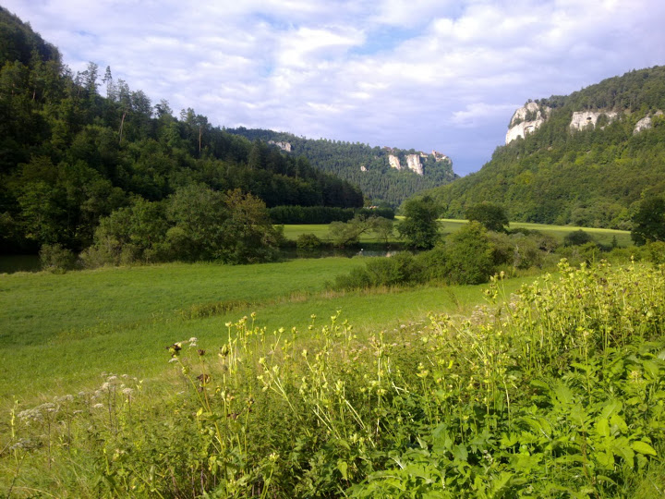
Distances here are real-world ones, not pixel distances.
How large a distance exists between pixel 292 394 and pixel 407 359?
1.39 meters

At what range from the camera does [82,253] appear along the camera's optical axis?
1452 inches

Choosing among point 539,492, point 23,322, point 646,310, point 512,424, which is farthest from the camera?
point 23,322

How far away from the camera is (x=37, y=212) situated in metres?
41.4

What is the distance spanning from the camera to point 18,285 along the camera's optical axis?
25.9m

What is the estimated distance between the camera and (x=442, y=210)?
7362 cm

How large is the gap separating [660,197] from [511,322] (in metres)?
67.3

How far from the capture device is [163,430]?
10.6 ft

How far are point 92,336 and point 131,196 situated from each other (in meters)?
39.3

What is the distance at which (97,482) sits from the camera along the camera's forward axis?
6.79 ft

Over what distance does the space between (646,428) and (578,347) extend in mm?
1169

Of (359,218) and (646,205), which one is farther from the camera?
(359,218)

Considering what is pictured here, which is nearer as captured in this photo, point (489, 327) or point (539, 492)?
point (539, 492)

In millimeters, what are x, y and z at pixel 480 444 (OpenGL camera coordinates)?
(803, -1054, -2084)

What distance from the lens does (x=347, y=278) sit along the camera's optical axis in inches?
960

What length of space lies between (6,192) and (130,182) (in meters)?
21.1

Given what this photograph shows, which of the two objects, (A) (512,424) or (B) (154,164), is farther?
(B) (154,164)

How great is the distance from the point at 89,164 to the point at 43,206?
67.6 ft

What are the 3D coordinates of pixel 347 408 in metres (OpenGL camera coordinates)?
(0.11, -1.18, -2.85)

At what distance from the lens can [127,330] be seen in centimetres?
1638

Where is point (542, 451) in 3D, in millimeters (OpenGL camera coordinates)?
(1253, -1203, -2293)

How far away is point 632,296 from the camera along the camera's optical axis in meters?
4.61

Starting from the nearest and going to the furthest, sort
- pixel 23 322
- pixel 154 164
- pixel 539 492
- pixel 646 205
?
pixel 539 492
pixel 23 322
pixel 646 205
pixel 154 164
